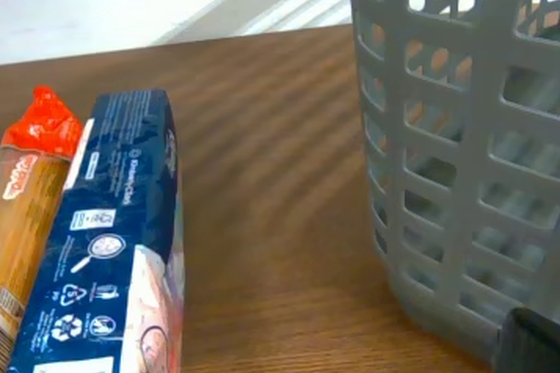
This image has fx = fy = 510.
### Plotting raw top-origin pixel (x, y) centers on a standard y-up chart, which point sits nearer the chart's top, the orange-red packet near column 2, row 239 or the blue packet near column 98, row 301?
the blue packet

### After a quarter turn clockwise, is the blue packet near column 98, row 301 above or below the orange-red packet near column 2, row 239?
below

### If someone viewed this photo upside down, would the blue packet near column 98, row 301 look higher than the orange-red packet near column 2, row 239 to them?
yes

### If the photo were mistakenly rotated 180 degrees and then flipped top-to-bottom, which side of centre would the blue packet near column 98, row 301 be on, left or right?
right

